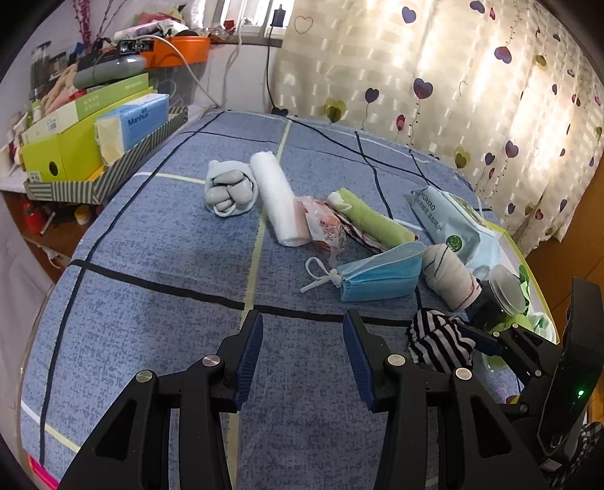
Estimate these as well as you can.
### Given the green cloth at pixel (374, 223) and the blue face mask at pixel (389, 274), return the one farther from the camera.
the green cloth

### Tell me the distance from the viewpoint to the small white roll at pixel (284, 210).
about 203 mm

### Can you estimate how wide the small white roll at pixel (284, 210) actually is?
about 29 mm

